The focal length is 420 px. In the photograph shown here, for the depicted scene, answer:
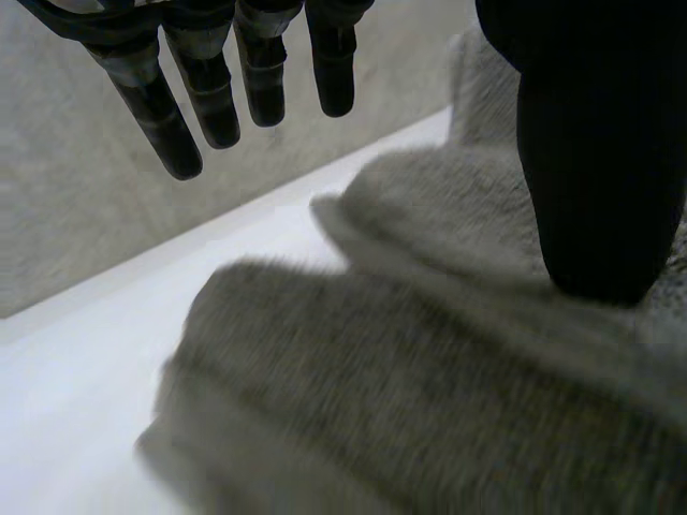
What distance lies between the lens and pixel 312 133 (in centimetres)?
67.1

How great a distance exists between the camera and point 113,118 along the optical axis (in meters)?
0.525

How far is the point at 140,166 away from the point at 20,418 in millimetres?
404

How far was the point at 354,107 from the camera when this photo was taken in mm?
705

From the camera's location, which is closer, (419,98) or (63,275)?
(63,275)

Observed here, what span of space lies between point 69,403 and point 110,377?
2.1 centimetres

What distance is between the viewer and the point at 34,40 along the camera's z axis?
0.475 metres

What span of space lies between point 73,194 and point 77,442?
1.421 feet

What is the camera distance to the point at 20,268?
49.7cm

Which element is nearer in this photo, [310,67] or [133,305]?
[133,305]

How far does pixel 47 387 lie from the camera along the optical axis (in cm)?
24.0

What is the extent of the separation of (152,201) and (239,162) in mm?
133

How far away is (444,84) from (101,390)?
0.779 m

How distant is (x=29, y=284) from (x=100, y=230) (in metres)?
0.101

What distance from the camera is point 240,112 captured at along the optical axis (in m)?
0.606

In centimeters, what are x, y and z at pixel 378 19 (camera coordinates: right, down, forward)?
(5.7, -40.7, 70.6)

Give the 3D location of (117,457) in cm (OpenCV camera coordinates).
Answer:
(-8.6, 7.5, 15.8)

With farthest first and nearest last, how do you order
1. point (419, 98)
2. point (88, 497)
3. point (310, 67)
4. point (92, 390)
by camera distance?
point (419, 98) > point (310, 67) > point (92, 390) > point (88, 497)

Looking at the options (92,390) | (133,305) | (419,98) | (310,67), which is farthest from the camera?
(419,98)

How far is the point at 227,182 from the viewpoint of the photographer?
0.611 meters

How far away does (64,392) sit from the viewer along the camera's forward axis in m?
0.227

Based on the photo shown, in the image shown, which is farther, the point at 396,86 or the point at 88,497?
the point at 396,86

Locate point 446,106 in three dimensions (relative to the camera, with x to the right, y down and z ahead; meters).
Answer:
(0.196, -0.298, 0.811)
